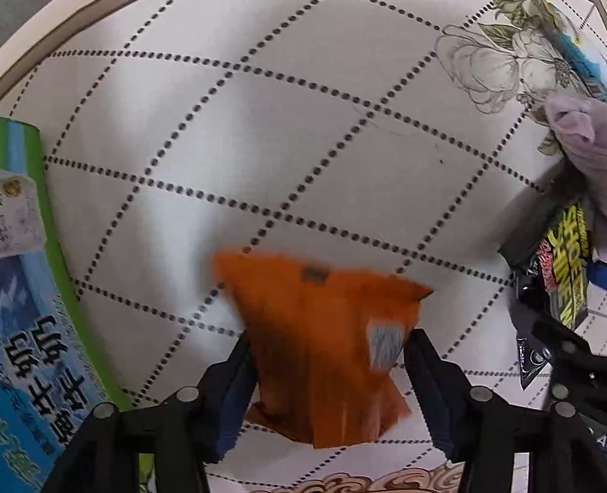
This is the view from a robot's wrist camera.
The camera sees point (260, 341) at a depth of 9.9 cm.
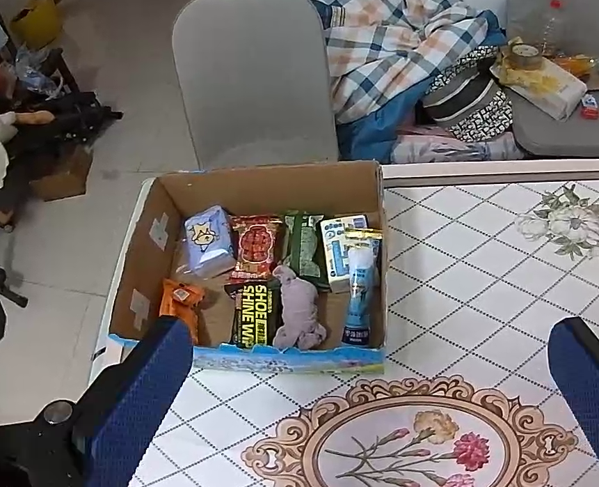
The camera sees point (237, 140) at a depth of 112.8 cm.
